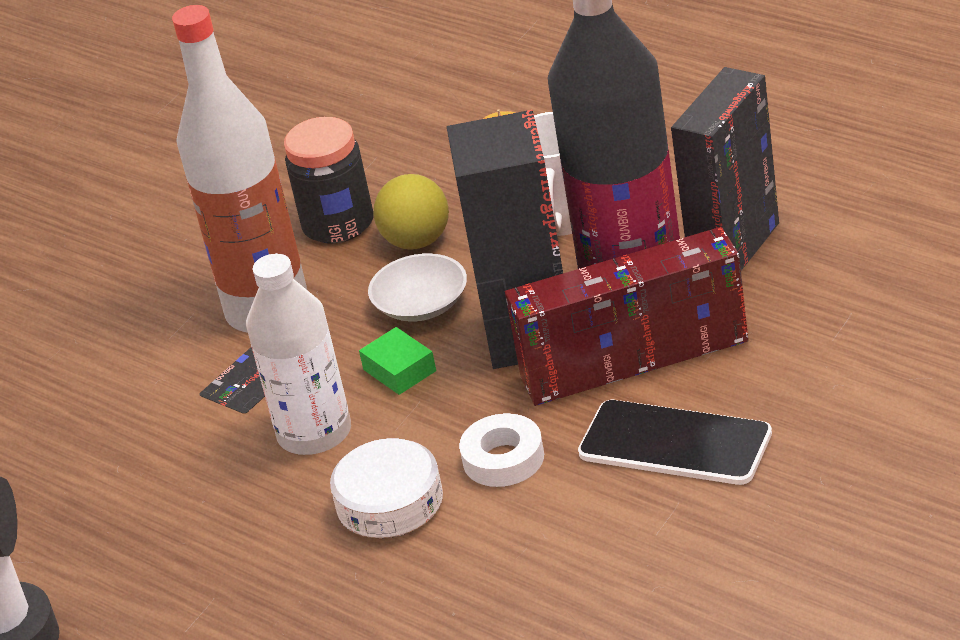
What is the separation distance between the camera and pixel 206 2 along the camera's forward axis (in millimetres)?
2620

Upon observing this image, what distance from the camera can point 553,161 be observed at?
215.9 centimetres

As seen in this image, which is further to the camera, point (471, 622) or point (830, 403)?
point (830, 403)

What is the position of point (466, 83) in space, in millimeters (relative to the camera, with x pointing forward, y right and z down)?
(2423, -13, -229)

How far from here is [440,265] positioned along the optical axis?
2175 millimetres

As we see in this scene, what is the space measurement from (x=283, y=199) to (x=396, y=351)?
16.6cm

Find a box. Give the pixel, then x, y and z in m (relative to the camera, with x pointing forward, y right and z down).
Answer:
(728, 162), at (2.058, 0.205, -0.130)

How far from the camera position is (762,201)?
6.999 ft

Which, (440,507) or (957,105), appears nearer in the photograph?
(440,507)

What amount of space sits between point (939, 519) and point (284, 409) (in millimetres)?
524

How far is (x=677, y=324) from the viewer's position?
6.643 feet

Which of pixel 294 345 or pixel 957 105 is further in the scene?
pixel 957 105

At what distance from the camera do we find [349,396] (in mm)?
2080

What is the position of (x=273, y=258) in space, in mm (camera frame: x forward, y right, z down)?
(1956, -162, -48)

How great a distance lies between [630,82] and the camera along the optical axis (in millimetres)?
1944

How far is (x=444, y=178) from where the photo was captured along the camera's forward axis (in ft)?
7.561

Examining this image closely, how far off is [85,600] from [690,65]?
821 mm

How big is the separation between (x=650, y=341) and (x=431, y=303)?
22.3 cm
